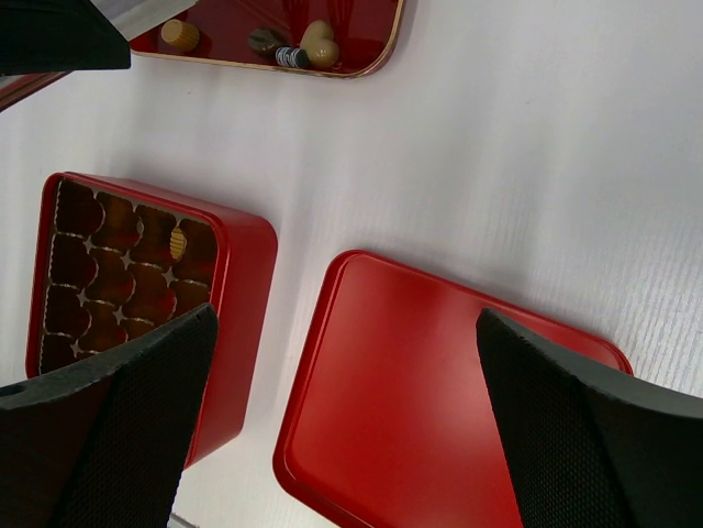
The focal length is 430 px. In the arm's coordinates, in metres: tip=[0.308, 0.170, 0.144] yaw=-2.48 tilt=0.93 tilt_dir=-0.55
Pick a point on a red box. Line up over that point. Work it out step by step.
Red box: pixel (240, 266)
Where the gripper would land: (436, 288)
Error right in the image ≈ -0.118 m
Error up in the image ≈ 0.012 m
Image right, in the arm's axes = (cos(yaw), sin(yaw)) = (cos(-2.48), sin(-2.48)) = (-0.789, -0.614)
Image up, in the arm's axes = (-sin(yaw), cos(yaw)) = (0.614, -0.789)
Move = error right × image right + error up × image up = -0.118 × (-0.789, -0.614) + 0.012 × (0.614, -0.789) = (0.100, 0.063) m
Goal = tip + move = (0.308, 0.170) + (0.100, 0.063) = (0.408, 0.233) m
Length of the move = √(0.100² + 0.063²) = 0.118 m
Lined up already (within 0.02 m)? 0.118 ≥ 0.02, so no
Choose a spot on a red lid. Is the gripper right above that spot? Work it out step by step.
Red lid: pixel (389, 442)
Where the gripper would land: (436, 288)
Error right in the image ≈ -0.030 m
Error up in the image ≈ -0.104 m
Image right, in the arm's axes = (cos(yaw), sin(yaw)) = (cos(-2.48), sin(-2.48)) = (-0.789, -0.614)
Image up, in the arm's axes = (-sin(yaw), cos(yaw)) = (0.614, -0.789)
Move = error right × image right + error up × image up = -0.030 × (-0.789, -0.614) + (-0.104) × (0.614, -0.789) = (-0.040, 0.100) m
Goal = tip + move = (0.308, 0.170) + (-0.040, 0.100) = (0.268, 0.270) m
Length of the move = √((-0.040)² + 0.100²) = 0.108 m
Lined up (within 0.02 m)? 0.108 ≥ 0.02, so no
